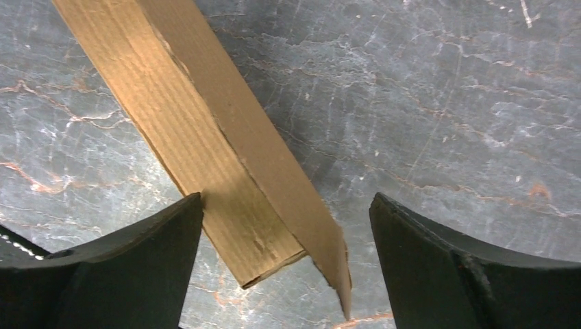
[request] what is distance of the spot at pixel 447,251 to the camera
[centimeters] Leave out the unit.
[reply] 7.8
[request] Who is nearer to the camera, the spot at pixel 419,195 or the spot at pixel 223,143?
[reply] spot at pixel 223,143
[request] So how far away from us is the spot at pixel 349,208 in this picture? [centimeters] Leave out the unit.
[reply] 24.7
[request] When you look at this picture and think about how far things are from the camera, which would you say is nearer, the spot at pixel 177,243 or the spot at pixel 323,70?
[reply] spot at pixel 177,243
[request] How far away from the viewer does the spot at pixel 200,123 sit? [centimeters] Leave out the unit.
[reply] 14.2
